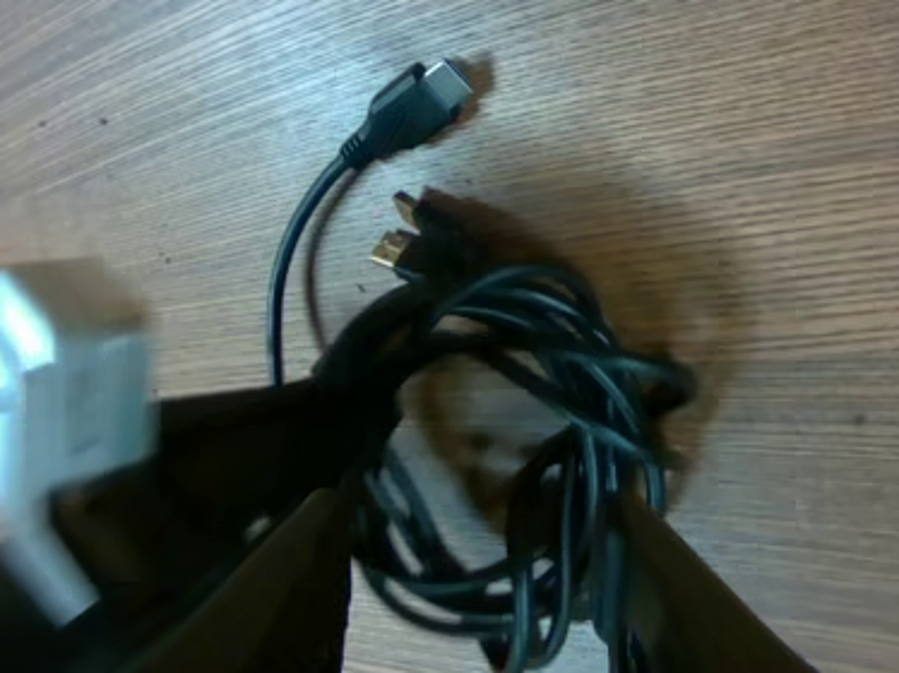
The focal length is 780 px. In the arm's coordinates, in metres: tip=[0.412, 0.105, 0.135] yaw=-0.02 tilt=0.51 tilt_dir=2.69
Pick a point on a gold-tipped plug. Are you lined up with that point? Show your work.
Gold-tipped plug: pixel (395, 243)
Spot straight below the gripper: (713, 265)
Error right in the picture ≈ -0.103 m
Error up in the picture ≈ -0.004 m
Picture right, in the arm's axes = (cos(yaw), sin(yaw)) = (cos(-0.02), sin(-0.02)) = (1.000, -0.020)
Picture up, in the arm's axes = (-sin(yaw), cos(yaw)) = (0.020, 1.000)
Move = error right × picture right + error up × picture up = -0.103 × (1.000, -0.020) + (-0.004) × (0.020, 1.000) = (-0.103, -0.002) m
Goal = tip + move = (0.412, 0.105) + (-0.103, -0.002) = (0.309, 0.103) m
Length of the move = √((-0.103)² + (-0.002)²) = 0.103 m
Lined up (within 0.02 m)? 0.103 ≥ 0.02, so no
